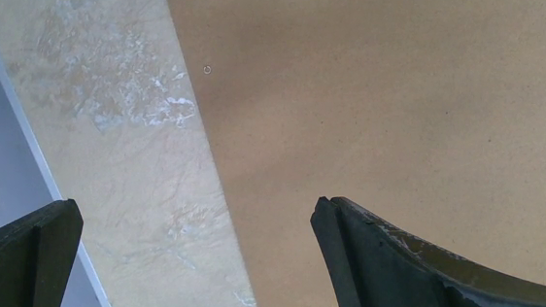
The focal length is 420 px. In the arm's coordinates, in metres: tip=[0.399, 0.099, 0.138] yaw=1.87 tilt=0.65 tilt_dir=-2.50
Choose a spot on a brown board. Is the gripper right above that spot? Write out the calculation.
Brown board: pixel (426, 55)
Where the gripper would land: (257, 137)
Offset right in the picture ≈ 0.092 m
Offset up in the picture ≈ 0.052 m
Picture right, in the arm's axes = (cos(yaw), sin(yaw)) = (cos(1.87), sin(1.87)) = (-0.295, 0.956)
Picture up, in the arm's axes = (-sin(yaw), cos(yaw)) = (-0.956, -0.295)
Move = offset right × picture right + offset up × picture up = 0.092 × (-0.295, 0.956) + 0.052 × (-0.956, -0.295) = (-0.077, 0.073) m
Goal = tip + move = (0.399, 0.099) + (-0.077, 0.073) = (0.322, 0.172) m
Length of the move = √((-0.077)² + 0.073²) = 0.106 m
Lined up (within 0.02 m)? 0.106 ≥ 0.02, so no
